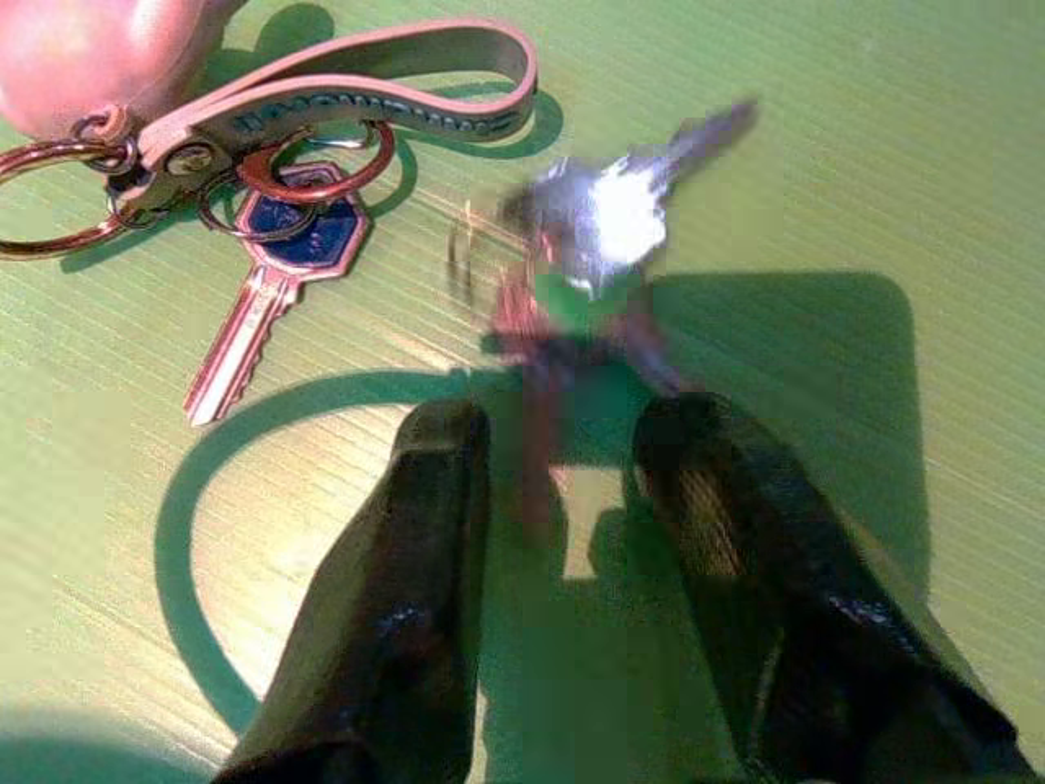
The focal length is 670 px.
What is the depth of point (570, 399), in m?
0.110
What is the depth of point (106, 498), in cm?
10.7
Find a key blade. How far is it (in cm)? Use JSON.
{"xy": [266, 294], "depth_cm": 11.2}
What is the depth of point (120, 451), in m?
0.109
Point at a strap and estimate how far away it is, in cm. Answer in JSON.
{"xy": [343, 77], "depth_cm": 9.7}
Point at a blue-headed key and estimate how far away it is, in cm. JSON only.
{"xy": [317, 253], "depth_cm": 11.2}
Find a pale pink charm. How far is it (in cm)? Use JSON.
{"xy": [77, 57], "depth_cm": 9.7}
